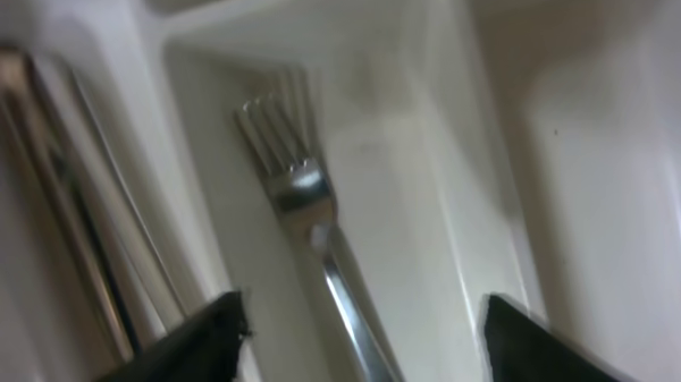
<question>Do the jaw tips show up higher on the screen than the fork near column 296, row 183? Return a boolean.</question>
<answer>False</answer>
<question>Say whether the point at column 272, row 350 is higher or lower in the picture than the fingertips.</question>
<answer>Lower</answer>
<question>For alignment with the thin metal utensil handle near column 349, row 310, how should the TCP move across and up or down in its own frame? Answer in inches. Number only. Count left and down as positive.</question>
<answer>[0.2, 2.3]</answer>
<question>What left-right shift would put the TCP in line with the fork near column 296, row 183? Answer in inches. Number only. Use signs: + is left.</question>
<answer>1.1</answer>
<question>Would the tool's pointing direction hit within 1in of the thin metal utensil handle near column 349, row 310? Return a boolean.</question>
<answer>False</answer>
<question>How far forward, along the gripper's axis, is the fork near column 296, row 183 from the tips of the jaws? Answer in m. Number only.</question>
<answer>0.078</answer>
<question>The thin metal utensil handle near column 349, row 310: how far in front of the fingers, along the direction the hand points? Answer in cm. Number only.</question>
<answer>6.1</answer>
